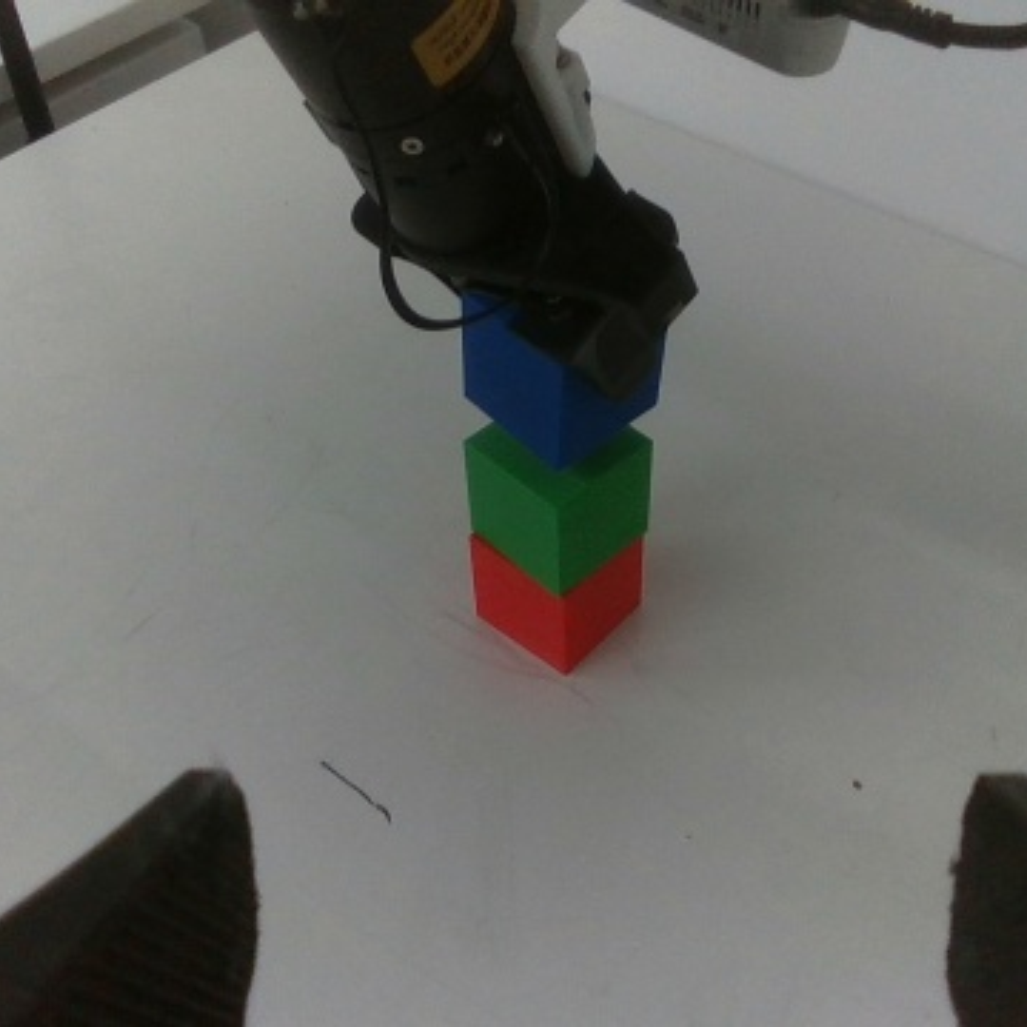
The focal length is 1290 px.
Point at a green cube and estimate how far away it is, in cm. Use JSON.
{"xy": [560, 517], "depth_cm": 45.2}
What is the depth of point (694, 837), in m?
0.47
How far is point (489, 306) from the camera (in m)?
0.38
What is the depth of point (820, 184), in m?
0.77
